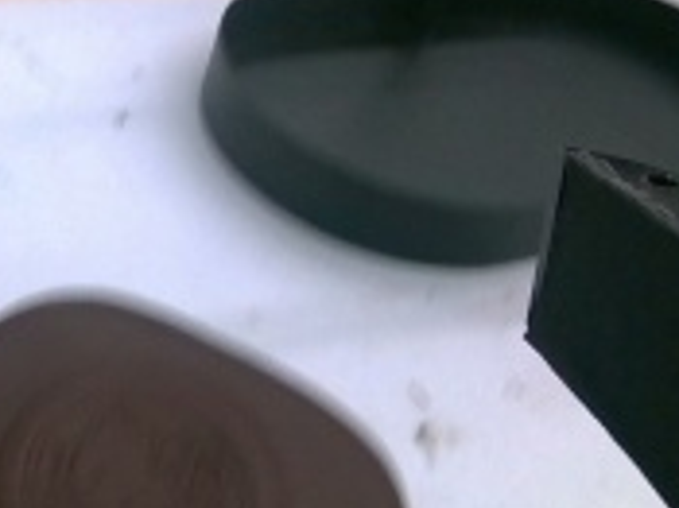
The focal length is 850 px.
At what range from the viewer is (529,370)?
11.15 inches

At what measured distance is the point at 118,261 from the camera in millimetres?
255

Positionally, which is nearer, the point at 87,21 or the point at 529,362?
the point at 529,362

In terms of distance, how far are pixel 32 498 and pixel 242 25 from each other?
0.235m

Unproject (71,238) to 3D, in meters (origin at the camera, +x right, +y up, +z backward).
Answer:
(-0.084, 0.004, -0.255)

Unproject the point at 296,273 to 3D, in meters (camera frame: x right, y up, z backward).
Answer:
(-0.015, -0.006, -0.279)

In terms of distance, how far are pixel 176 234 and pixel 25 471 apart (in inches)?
4.66

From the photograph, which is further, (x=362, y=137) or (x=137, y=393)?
(x=362, y=137)

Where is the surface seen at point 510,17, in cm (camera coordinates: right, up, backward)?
(8.7, 12.5, -46.5)

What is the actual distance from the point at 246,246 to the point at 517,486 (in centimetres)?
10.6

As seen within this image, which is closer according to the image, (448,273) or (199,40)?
(448,273)

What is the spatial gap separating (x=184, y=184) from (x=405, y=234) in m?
0.077

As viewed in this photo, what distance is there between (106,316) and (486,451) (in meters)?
0.115

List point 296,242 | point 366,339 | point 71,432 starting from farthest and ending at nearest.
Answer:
point 296,242 > point 366,339 > point 71,432

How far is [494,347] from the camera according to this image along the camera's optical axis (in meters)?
0.285

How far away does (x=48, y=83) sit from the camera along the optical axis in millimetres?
309

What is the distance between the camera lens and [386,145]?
1.152ft

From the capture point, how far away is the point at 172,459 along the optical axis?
18.1 centimetres

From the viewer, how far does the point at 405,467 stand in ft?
0.784

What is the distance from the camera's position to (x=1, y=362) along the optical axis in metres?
0.182

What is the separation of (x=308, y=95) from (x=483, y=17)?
0.140 metres

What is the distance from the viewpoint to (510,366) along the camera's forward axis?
0.926ft

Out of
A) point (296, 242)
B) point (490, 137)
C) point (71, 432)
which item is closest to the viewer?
point (71, 432)
